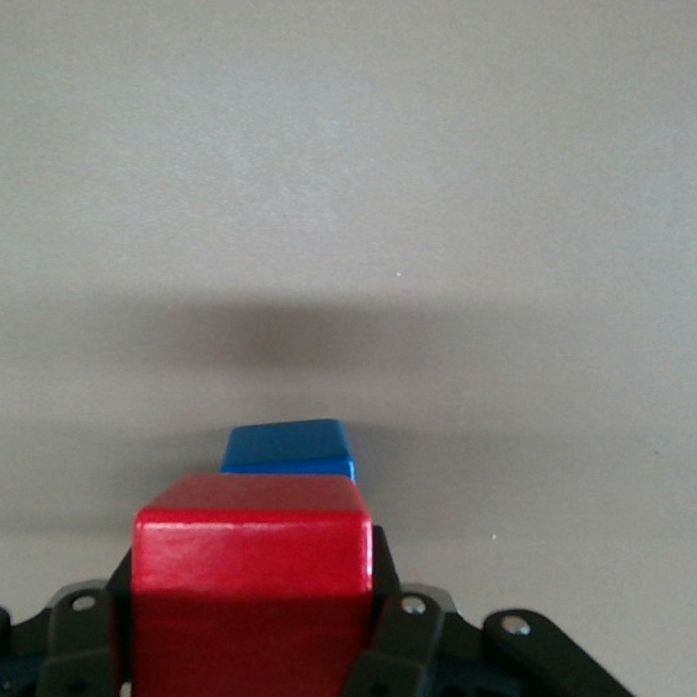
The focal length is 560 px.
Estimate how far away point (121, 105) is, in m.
0.224
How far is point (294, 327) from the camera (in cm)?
24.3
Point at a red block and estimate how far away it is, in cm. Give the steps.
Location: (253, 565)
Edges: (132, 585), (371, 585)
Span in pixels = 371 − 132 = 239 px
Actual span ≈ 5.1 cm
Depth = focal length × actual span / span in pixels = 560 × 5.1 / 239 = 11.9 cm
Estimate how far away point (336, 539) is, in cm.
11.8
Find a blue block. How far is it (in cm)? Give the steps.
Location: (292, 446)
Edges: (228, 443), (350, 450)
Span in pixels = √((350 − 228)² + (450 − 443)²) = 122 px
Actual span ≈ 5.1 cm
Depth = focal length × actual span / span in pixels = 560 × 5.1 / 122 = 23.4 cm
